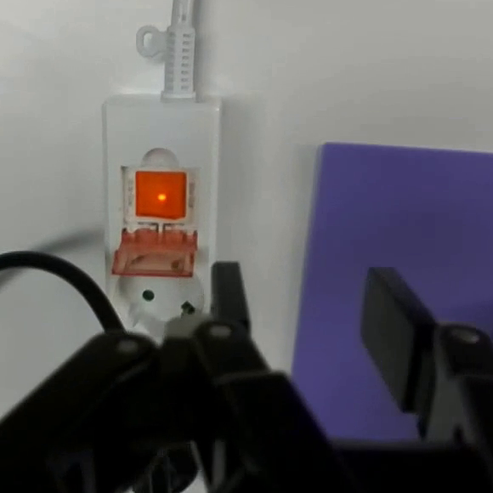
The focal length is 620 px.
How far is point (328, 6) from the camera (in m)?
0.28
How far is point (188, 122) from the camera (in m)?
0.26
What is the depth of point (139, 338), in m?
0.12
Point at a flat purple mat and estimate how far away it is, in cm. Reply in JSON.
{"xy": [478, 216], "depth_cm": 30.2}
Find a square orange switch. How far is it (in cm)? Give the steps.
Location: (160, 194)
Edges: (134, 195), (186, 196)
Size in pixels = sqrt((186 - 134)^2 + (196 - 195)^2) = 52 px
True size: about 2.2 cm
Distance from the camera = focal length * true size / size in pixels = 620 * 2.2 / 52 = 26.2 cm
